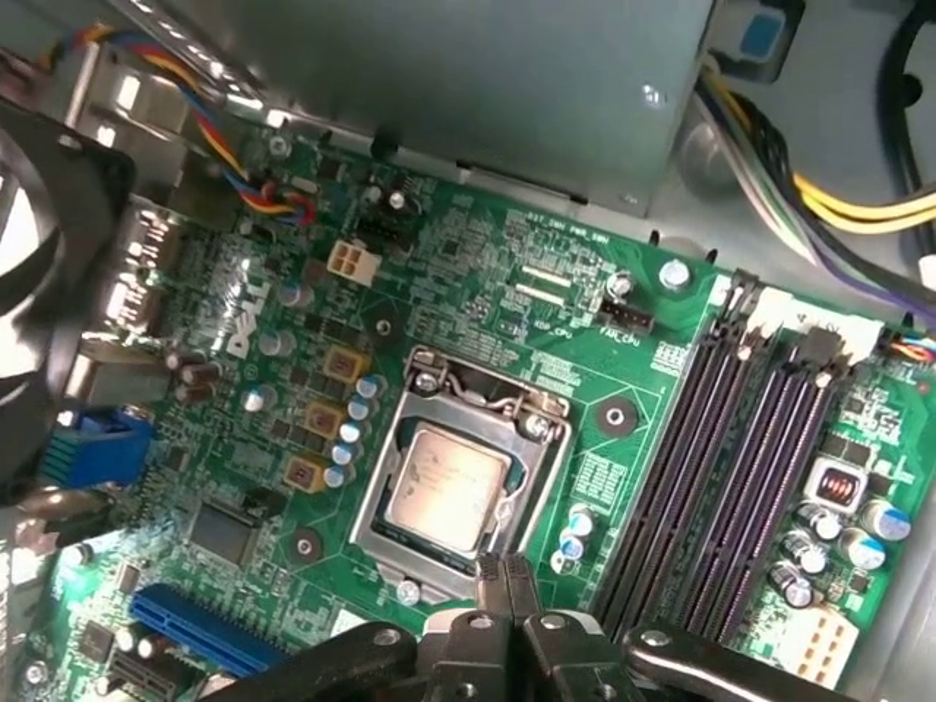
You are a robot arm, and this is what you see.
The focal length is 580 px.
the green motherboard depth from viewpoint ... 19.2cm
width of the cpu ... 2.9cm
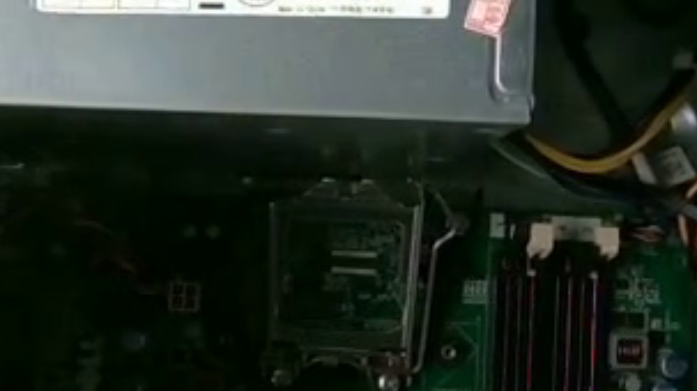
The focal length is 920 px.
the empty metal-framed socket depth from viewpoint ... 30.8cm
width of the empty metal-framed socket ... 4.9cm
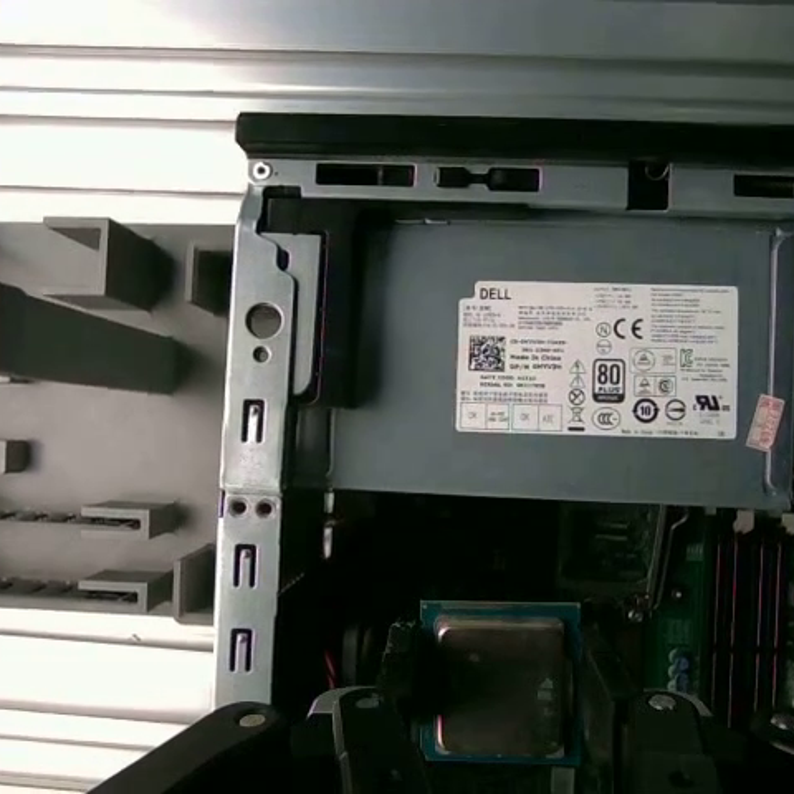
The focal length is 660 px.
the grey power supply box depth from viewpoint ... 18.3cm
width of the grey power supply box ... 7.9cm
